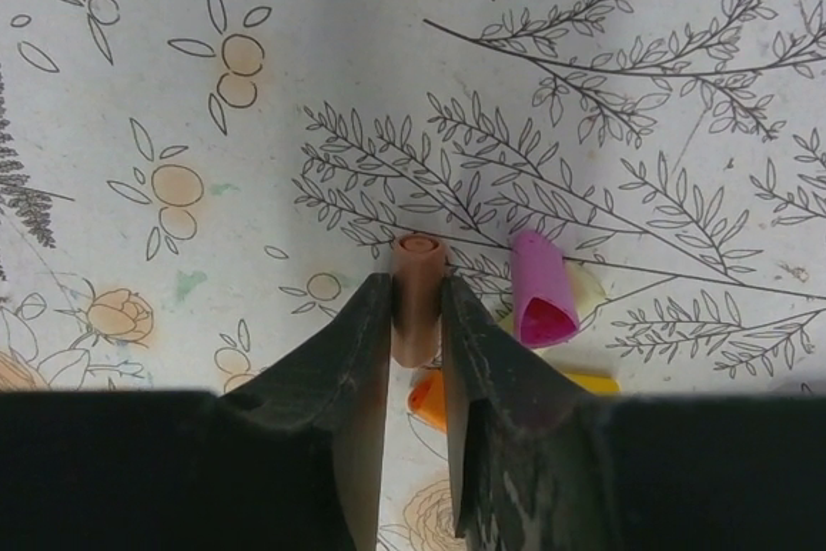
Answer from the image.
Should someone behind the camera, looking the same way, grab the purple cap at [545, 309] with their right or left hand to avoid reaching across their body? right
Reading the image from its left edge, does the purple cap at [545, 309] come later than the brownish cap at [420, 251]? yes
